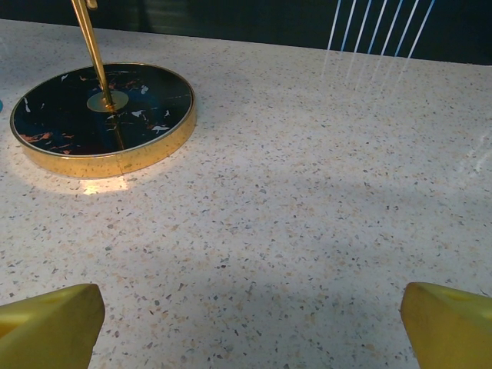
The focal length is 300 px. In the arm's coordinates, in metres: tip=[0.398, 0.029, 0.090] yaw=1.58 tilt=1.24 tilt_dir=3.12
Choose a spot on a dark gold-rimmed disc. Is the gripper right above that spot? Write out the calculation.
Dark gold-rimmed disc: at (72, 140)
Where the gripper would land: (241, 368)
Gap right in the picture ≈ -0.133 m
Gap up in the picture ≈ 0.147 m
Picture right, in the arm's axes = (cos(yaw), sin(yaw)) = (cos(1.58), sin(1.58)) = (-0.009, 1.000)
Picture up, in the arm's axes = (-sin(yaw), cos(yaw)) = (-1.000, -0.009)
Move = gap right · picture right + gap up · picture up = -0.133 · (-0.009, 1.000) + 0.147 · (-1.000, -0.009) = (-0.146, -0.134) m
Target = tip + move = (0.398, 0.029) + (-0.146, -0.134) = (0.252, -0.105) m
Length of the move = √((-0.146)² + (-0.134)²) = 0.198 m
Lined up (within 0.02 m)? 0.198 ≥ 0.02, so no
